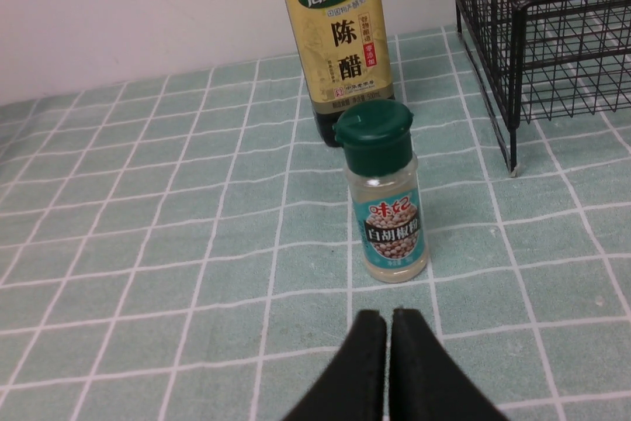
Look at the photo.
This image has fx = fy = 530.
For the shaker jar at pixel (385, 193), the width is 1.4 inches.
